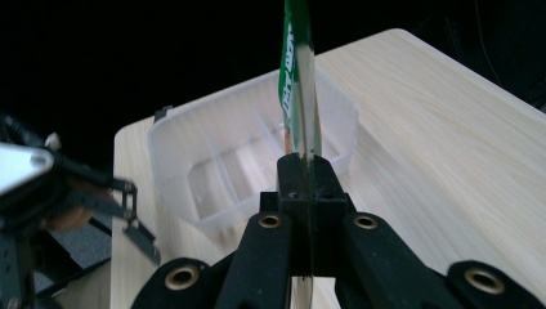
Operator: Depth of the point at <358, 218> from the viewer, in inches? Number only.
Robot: 2.9
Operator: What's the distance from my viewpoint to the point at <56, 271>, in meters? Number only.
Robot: 0.541
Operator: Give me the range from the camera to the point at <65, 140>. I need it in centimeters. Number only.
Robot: 101.2
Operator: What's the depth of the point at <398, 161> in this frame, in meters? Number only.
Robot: 0.369
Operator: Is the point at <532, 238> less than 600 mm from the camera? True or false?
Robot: True
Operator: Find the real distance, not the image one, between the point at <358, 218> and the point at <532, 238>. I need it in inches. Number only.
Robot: 12.9
